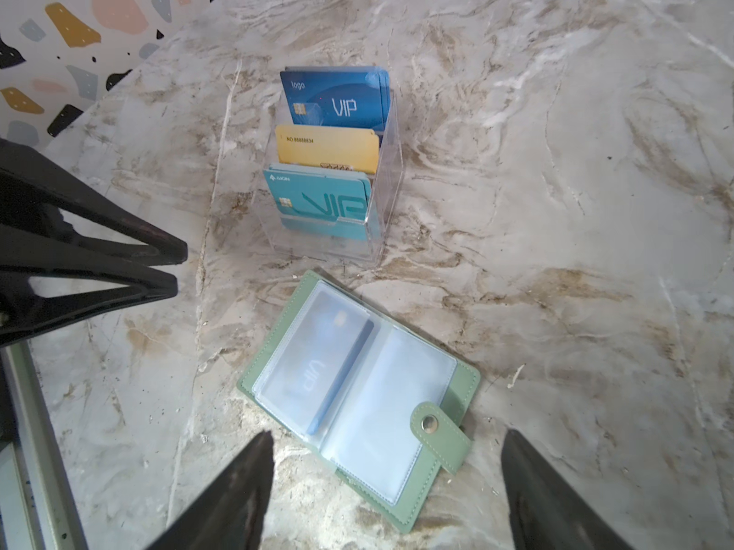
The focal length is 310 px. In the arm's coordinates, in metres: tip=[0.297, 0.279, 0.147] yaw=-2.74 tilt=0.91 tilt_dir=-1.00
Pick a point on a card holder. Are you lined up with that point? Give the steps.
Card holder: at (452, 440)
Where the gripper would land if lowered straight down: (420, 433)
Offset right in the picture ≈ 0.018 m
Offset up in the picture ≈ -0.004 m
Picture right, in the arm's axes = (cos(yaw), sin(yaw)) = (cos(-2.74), sin(-2.74)) = (-0.920, -0.391)
Picture up, in the arm's axes = (-sin(yaw), cos(yaw)) = (0.391, -0.920)
Move = offset right × picture right + offset up × picture up = 0.018 × (-0.920, -0.391) + (-0.004) × (0.391, -0.920) = (-0.018, -0.003) m
Target = tip + move = (0.297, 0.279) + (-0.018, -0.003) = (0.279, 0.276) m
Length of the move = √((-0.018)² + (-0.003)²) = 0.018 m
Lined up (within 0.02 m)? 0.018 < 0.02, so yes
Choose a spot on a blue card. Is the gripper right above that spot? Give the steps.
Blue card: at (335, 100)
Where the gripper would land if lowered straight down: (420, 433)
Offset right in the picture ≈ -0.052 m
Offset up in the picture ≈ 0.225 m
Picture right, in the arm's axes = (cos(yaw), sin(yaw)) = (cos(-2.74), sin(-2.74)) = (-0.920, -0.391)
Picture up, in the arm's axes = (-sin(yaw), cos(yaw)) = (0.391, -0.920)
Move = offset right × picture right + offset up × picture up = -0.052 × (-0.920, -0.391) + 0.225 × (0.391, -0.920) = (0.136, -0.187) m
Target = tip + move = (0.297, 0.279) + (0.136, -0.187) = (0.433, 0.092) m
Length of the move = √(0.136² + (-0.187)²) = 0.231 m
Lined up (within 0.02 m)? 0.231 ≥ 0.02, so no
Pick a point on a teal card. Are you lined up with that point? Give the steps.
Teal card: at (320, 200)
Where the gripper would land if lowered straight down: (420, 433)
Offset right in the picture ≈ -0.070 m
Offset up in the picture ≈ 0.157 m
Picture right, in the arm's axes = (cos(yaw), sin(yaw)) = (cos(-2.74), sin(-2.74)) = (-0.920, -0.391)
Picture up, in the arm's axes = (-sin(yaw), cos(yaw)) = (0.391, -0.920)
Move = offset right × picture right + offset up × picture up = -0.070 × (-0.920, -0.391) + 0.157 × (0.391, -0.920) = (0.126, -0.117) m
Target = tip + move = (0.297, 0.279) + (0.126, -0.117) = (0.423, 0.162) m
Length of the move = √(0.126² + (-0.117)²) = 0.172 m
Lined up (within 0.02 m)? 0.172 ≥ 0.02, so no
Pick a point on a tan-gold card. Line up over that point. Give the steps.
Tan-gold card: at (329, 147)
Where the gripper would land if lowered straight down: (420, 433)
Offset right in the picture ≈ -0.058 m
Offset up in the picture ≈ 0.190 m
Picture right, in the arm's axes = (cos(yaw), sin(yaw)) = (cos(-2.74), sin(-2.74)) = (-0.920, -0.391)
Picture up, in the arm's axes = (-sin(yaw), cos(yaw)) = (0.391, -0.920)
Move = offset right × picture right + offset up × picture up = -0.058 × (-0.920, -0.391) + 0.190 × (0.391, -0.920) = (0.128, -0.152) m
Target = tip + move = (0.297, 0.279) + (0.128, -0.152) = (0.425, 0.127) m
Length of the move = √(0.128² + (-0.152)²) = 0.199 m
Lined up before the move (within 0.02 m)? 0.199 ≥ 0.02, so no
